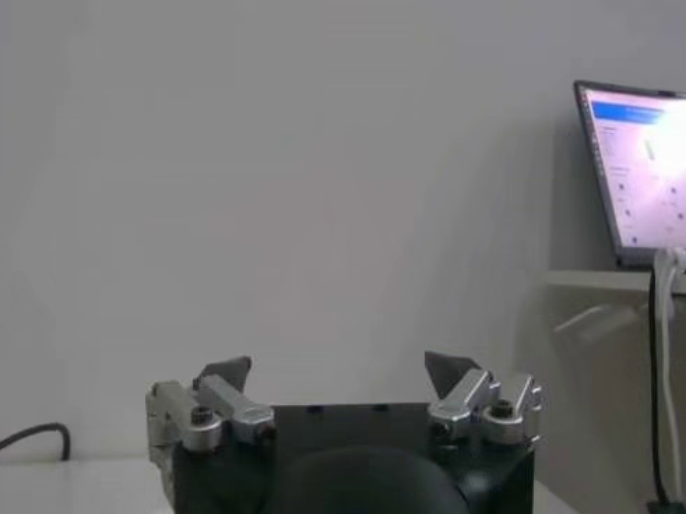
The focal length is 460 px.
The range from the camera to pixel (280, 85) is 21.8in.
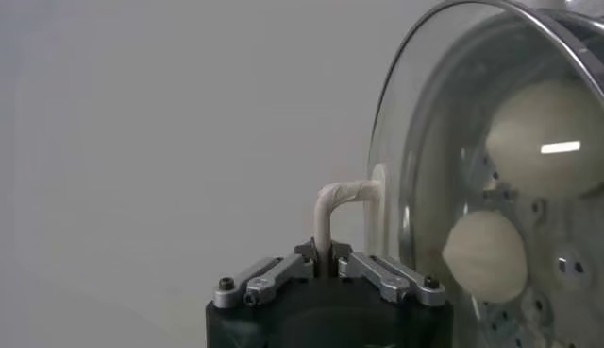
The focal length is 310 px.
The range from the camera to pixel (257, 303) is 6.0in.
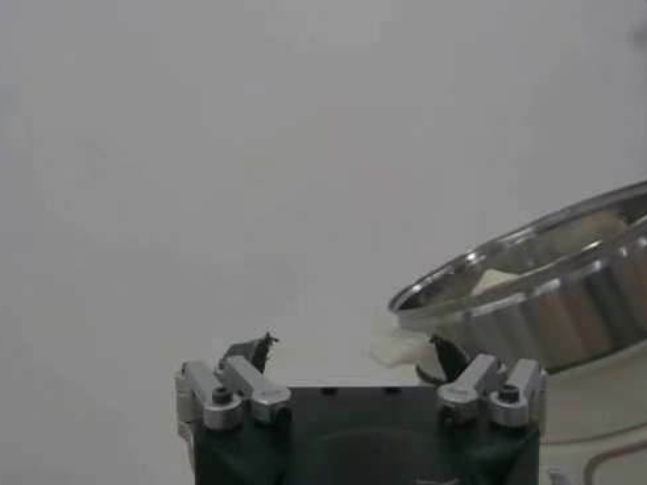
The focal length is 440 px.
The range from the camera to pixel (160, 245) is 25.7in.
